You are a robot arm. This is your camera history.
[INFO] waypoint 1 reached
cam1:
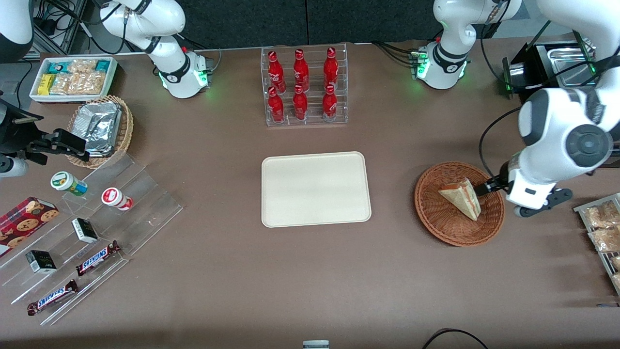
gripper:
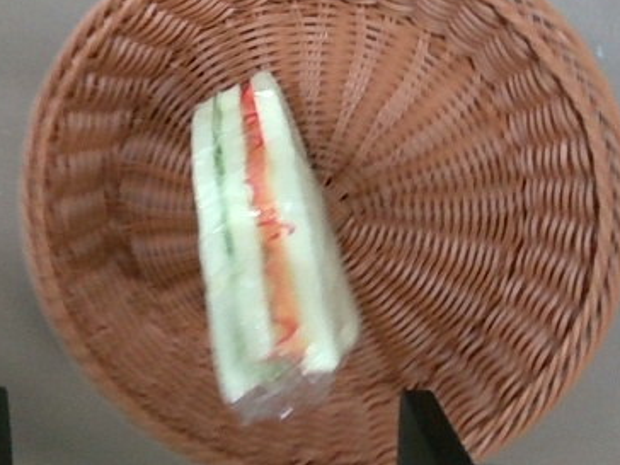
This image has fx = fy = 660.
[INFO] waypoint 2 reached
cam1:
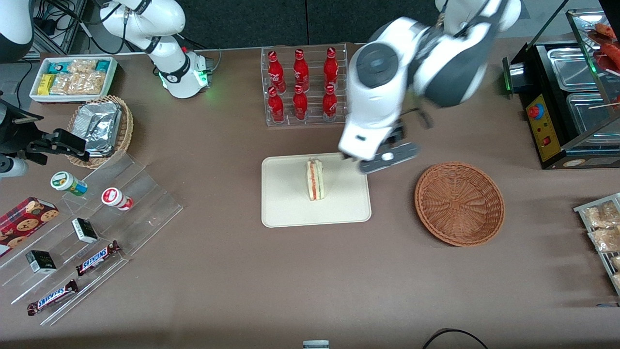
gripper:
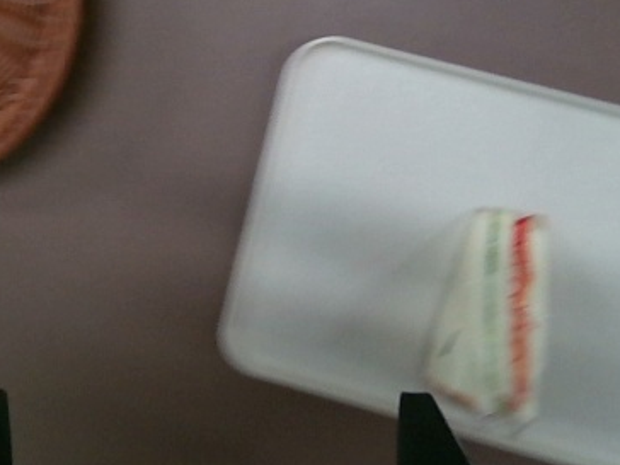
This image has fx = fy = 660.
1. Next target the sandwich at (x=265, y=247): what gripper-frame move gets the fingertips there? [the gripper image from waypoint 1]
Right by 0.6 inches, up by 0.3 inches, forward by 4.6 inches
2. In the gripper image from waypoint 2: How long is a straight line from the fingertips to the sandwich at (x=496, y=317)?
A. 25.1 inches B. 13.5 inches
B. 13.5 inches
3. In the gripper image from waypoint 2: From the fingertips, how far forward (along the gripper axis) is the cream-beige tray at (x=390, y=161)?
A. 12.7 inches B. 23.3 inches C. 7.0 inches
A. 12.7 inches
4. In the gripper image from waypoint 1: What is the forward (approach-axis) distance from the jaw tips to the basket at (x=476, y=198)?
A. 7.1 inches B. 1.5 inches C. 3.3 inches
A. 7.1 inches
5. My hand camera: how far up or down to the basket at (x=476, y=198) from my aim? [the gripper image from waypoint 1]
Up by 0.7 inches
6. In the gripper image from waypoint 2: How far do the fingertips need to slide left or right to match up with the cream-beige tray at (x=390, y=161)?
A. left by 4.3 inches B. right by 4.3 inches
B. right by 4.3 inches
